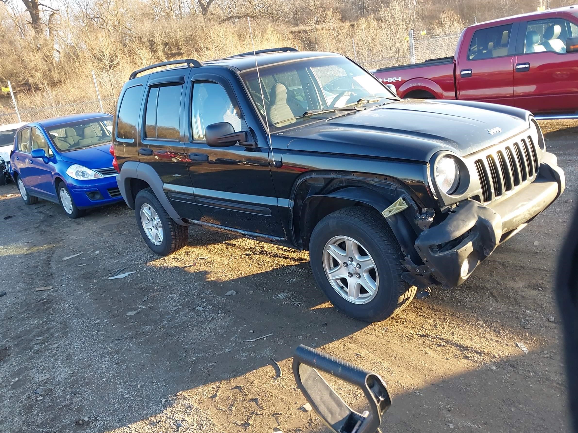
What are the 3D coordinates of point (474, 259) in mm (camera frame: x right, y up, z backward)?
(1216, -279, -3203)

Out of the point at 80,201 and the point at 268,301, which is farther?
the point at 80,201

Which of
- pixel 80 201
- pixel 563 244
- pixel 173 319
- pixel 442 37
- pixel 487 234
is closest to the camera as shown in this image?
pixel 563 244

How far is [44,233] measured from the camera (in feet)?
26.9

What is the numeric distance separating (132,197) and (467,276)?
181 inches

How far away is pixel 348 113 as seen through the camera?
4431 mm

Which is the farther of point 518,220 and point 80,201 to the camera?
point 80,201

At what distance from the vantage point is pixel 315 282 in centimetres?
469

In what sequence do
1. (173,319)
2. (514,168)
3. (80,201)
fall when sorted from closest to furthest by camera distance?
(514,168) < (173,319) < (80,201)

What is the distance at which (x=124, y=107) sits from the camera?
604 cm

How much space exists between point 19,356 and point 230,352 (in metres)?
1.93

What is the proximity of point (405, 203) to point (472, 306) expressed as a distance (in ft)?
3.83

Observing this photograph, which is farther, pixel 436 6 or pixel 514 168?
pixel 436 6

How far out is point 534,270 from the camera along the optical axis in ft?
13.7

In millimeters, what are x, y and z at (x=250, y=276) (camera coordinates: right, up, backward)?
(-404, -622, -5072)

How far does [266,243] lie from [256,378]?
2.77 m

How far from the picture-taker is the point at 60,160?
346 inches

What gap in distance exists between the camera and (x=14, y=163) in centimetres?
1073

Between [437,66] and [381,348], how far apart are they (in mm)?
6947

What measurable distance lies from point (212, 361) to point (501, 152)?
265 centimetres

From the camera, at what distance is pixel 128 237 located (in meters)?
7.22

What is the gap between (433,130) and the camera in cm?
359

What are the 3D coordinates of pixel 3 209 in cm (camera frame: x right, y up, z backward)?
(-632, 16, -1082)
